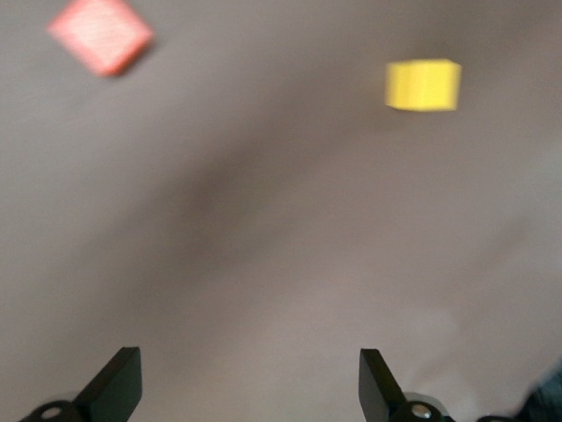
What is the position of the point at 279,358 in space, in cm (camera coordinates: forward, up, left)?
(50.3, -20.2, 0.2)

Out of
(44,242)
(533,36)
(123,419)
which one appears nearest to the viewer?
(123,419)

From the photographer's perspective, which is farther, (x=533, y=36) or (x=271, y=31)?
(x=533, y=36)

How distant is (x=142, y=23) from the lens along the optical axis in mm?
341

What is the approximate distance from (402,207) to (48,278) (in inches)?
16.91

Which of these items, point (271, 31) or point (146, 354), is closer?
point (271, 31)

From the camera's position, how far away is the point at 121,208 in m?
0.383

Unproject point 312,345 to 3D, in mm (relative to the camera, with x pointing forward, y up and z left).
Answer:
(516, -189, -43)

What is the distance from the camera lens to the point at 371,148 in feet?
1.499

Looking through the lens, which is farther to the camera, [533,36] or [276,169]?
[533,36]

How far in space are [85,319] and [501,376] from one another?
712mm

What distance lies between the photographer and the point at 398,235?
1.670 ft

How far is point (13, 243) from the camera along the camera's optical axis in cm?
35.9

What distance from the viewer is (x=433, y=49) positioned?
44.4 centimetres

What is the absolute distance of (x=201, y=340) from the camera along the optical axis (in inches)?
18.01

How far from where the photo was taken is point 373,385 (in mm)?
127

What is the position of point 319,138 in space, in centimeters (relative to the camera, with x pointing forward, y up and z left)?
(43.1, 8.4, -4.5)

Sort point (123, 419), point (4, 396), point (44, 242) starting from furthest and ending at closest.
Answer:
point (4, 396), point (44, 242), point (123, 419)

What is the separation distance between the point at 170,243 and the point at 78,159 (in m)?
0.126

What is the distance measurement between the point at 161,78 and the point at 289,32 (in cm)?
14.0

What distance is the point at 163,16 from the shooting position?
345 millimetres

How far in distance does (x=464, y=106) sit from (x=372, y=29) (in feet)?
0.544

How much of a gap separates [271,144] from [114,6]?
195 mm
